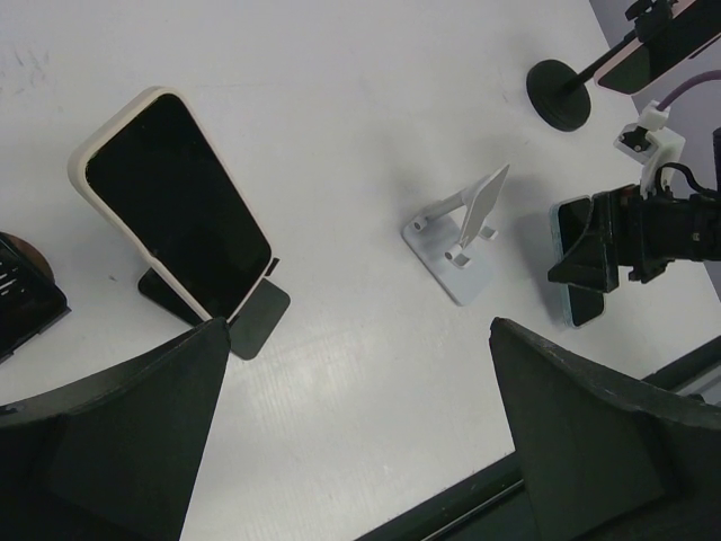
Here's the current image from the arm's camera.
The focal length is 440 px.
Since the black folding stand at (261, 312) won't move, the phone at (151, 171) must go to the right in the image to meet it.
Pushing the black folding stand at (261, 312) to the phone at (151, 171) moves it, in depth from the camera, closer
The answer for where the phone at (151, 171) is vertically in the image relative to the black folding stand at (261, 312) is up.
